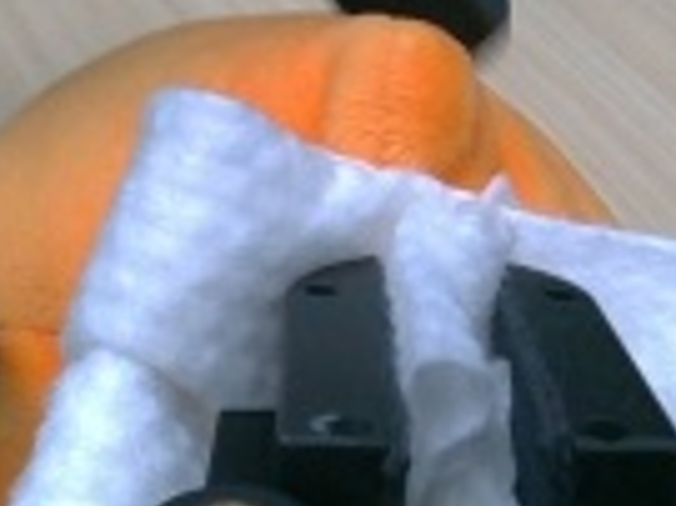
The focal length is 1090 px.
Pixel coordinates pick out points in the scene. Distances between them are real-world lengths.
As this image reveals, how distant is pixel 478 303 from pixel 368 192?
0.01 meters

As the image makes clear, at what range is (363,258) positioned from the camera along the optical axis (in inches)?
3.88

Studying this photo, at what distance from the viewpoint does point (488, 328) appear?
9.9 centimetres

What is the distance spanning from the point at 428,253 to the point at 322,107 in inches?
0.84

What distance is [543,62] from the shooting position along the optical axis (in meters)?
0.35

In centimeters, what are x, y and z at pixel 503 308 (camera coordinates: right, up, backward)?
(1.5, -0.5, -9.7)

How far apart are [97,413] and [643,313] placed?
0.05 meters

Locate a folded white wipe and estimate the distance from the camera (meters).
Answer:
[262,217], 0.094 meters

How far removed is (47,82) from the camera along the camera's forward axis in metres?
0.32

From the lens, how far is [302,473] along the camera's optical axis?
0.07m

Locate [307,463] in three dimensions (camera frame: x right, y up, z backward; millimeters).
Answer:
(-2, -14, -71)

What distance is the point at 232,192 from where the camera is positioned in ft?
0.30

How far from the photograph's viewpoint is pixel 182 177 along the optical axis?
92 mm

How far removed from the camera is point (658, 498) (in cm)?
7.2
